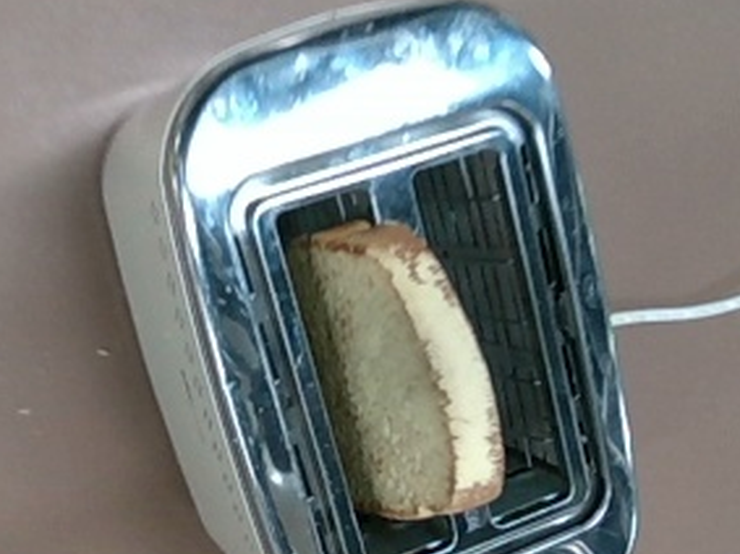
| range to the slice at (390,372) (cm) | 33.8 |
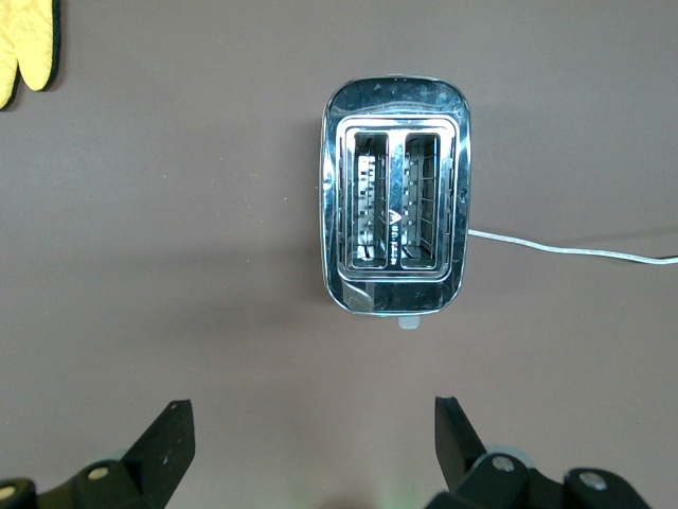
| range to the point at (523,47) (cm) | 55.8 |
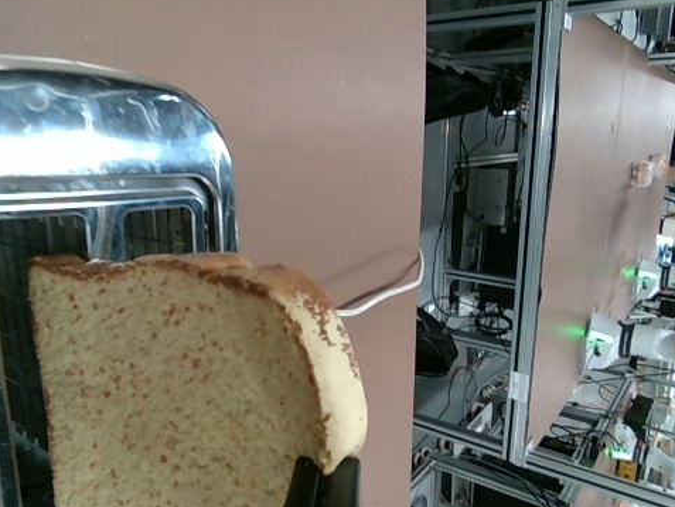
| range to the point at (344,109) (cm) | 62.7 |
